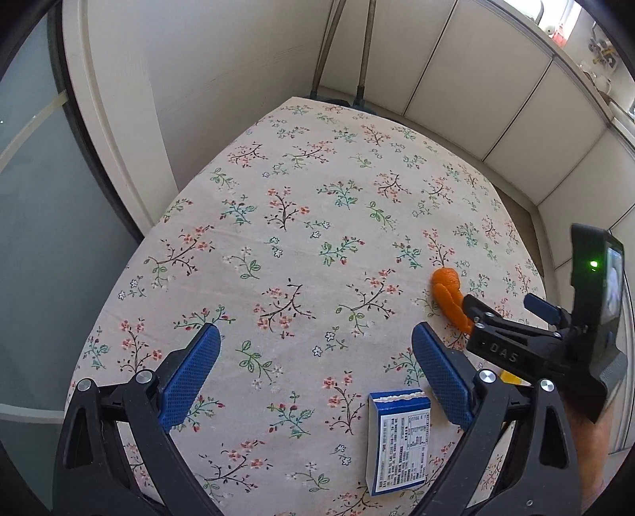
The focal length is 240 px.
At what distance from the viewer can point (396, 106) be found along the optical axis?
2.660ft

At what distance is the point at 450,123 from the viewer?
0.770 meters

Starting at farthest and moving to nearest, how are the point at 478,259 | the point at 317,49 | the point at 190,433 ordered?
the point at 317,49 > the point at 478,259 > the point at 190,433

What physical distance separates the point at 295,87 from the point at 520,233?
1.085 m

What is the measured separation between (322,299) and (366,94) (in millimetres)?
930

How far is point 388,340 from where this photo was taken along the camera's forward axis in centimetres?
22.5

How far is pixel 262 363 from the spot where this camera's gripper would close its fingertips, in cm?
9.8

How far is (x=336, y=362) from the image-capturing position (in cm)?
20.9

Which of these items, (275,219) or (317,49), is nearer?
(275,219)

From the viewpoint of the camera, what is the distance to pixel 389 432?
16.6 cm

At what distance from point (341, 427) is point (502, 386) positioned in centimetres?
16.8

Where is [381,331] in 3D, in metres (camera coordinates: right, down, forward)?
(0.063, 0.071, 0.229)

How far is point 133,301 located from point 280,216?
0.184 metres

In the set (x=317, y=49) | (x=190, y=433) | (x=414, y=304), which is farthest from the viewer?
(x=317, y=49)

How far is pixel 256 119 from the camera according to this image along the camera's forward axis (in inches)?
23.20

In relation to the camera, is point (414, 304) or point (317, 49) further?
point (317, 49)

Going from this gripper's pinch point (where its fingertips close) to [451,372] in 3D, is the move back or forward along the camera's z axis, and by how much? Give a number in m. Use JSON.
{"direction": "back", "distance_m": 0.058}

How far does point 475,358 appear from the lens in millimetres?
230

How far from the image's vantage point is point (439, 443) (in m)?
0.179

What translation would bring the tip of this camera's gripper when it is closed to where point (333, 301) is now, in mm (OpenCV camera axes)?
(16, 5, 104)

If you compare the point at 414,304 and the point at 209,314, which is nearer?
the point at 209,314

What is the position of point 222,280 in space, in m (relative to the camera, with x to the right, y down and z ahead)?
(-0.091, 0.020, 0.221)

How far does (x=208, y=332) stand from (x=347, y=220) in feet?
0.714

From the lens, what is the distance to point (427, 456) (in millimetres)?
171

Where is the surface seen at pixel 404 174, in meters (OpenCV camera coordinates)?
(0.130, -0.126, 0.335)

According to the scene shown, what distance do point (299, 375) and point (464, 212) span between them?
33.4 centimetres

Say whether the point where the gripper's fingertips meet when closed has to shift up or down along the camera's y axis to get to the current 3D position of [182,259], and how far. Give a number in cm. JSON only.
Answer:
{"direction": "up", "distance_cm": 3.4}
